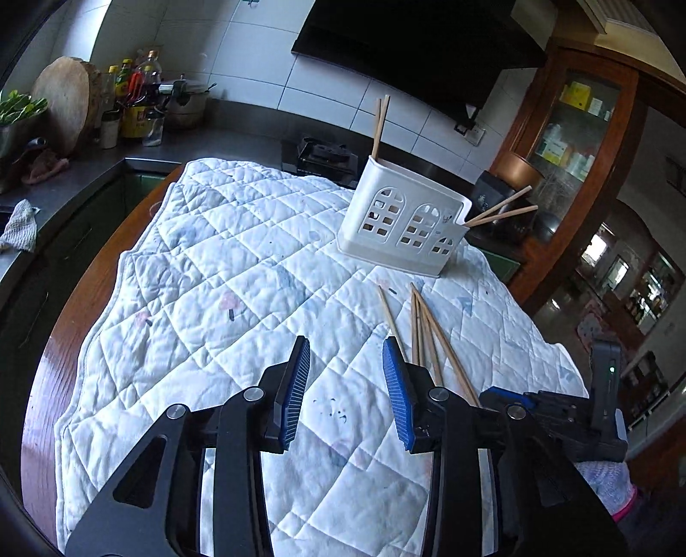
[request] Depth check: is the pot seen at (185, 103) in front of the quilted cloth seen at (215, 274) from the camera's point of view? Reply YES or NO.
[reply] NO
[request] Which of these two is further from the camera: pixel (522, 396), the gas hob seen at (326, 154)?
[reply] gas hob seen at (326, 154)
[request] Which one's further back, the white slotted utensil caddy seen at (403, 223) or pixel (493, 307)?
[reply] pixel (493, 307)
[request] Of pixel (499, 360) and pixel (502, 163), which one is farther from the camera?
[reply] pixel (502, 163)
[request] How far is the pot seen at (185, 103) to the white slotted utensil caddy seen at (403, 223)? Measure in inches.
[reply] 32.4
